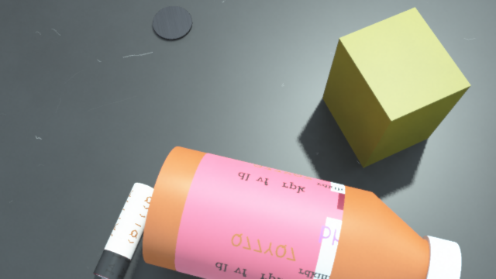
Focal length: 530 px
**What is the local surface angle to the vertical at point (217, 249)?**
Approx. 49°

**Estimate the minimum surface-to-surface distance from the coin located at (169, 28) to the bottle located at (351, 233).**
Approx. 8.8 cm

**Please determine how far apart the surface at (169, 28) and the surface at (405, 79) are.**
Approx. 15.2 cm

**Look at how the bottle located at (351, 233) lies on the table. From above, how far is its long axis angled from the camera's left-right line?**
Approx. 14°

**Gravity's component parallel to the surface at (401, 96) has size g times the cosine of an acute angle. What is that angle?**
Approx. 90°

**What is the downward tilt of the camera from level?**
Approx. 67°

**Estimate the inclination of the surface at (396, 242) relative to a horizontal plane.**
Approx. 31°

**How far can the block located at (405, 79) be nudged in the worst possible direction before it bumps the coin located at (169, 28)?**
Approx. 9.2 cm

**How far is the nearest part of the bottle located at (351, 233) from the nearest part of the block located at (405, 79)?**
Approx. 2.5 cm

